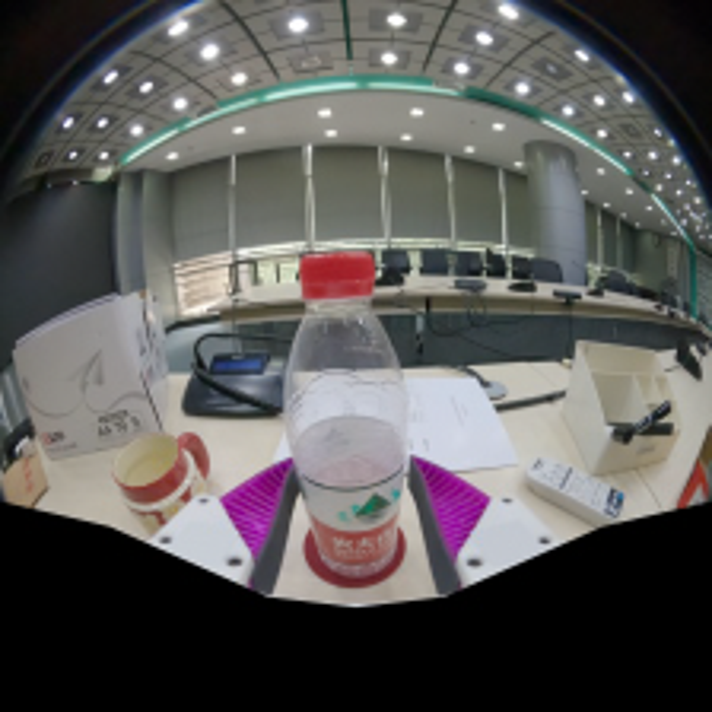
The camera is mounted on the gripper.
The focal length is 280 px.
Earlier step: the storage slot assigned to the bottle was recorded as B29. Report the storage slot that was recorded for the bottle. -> The storage slot recorded for the bottle was B29.
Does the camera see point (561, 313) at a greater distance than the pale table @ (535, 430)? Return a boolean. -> True
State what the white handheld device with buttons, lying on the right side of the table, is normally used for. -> Controlling an appliance remotely
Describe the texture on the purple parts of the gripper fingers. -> The purple parts are covered in raised parallel ridges.
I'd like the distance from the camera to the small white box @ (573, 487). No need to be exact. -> 0.2 metres.
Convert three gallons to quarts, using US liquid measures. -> Three US gallons equal 12 quarts.
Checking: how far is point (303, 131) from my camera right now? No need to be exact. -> 3.2 metres.
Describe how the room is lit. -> The room is lit by many small bright lights set into the ceiling.
